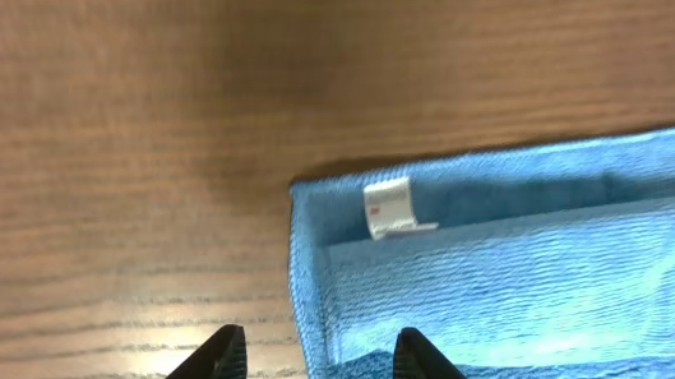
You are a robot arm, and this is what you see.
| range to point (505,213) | 18.8 centimetres |
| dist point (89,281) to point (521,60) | 20.6 centimetres |
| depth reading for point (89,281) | 15.9 centimetres |
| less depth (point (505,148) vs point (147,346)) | Point (147,346) |
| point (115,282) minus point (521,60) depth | -2.8 centimetres |
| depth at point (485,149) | 18.8 centimetres |
